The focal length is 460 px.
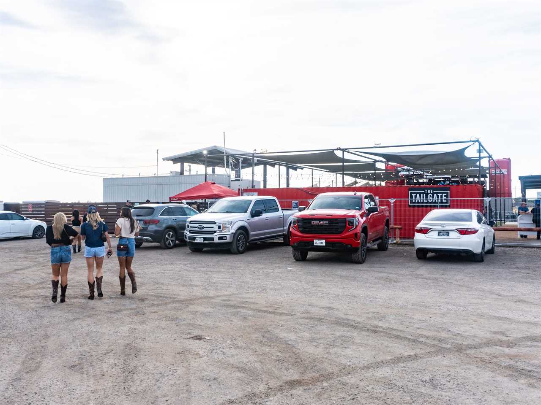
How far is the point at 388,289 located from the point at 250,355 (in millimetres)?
4635

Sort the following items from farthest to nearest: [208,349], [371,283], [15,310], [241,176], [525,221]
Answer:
[241,176]
[525,221]
[371,283]
[15,310]
[208,349]

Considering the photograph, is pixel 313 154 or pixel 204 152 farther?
pixel 204 152

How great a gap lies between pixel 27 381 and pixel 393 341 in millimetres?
3968

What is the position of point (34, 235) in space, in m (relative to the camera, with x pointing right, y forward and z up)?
(-11.97, 23.42, -1.68)

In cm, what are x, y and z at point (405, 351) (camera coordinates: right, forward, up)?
(151, 516, -167)

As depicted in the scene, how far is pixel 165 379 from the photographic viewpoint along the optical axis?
4.40 m

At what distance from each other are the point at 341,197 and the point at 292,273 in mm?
3795

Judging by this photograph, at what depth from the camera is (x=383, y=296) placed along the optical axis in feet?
27.3

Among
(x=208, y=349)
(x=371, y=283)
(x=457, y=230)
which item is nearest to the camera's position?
(x=208, y=349)

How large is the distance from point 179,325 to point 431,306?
13.2 ft

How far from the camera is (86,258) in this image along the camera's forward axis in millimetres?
8336

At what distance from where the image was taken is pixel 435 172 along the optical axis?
29188 millimetres

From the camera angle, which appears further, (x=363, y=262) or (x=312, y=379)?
(x=363, y=262)

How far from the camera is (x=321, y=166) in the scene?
2788cm

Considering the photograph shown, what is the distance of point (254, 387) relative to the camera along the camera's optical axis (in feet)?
13.8

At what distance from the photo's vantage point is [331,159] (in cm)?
2369

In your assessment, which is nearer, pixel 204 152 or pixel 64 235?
pixel 64 235

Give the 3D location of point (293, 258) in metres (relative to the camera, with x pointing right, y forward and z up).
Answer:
(0.70, 14.09, -1.71)

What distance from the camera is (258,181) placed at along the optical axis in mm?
33594

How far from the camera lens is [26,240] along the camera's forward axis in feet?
73.9

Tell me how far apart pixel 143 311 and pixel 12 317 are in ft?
6.31

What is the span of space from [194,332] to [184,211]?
40.9 feet
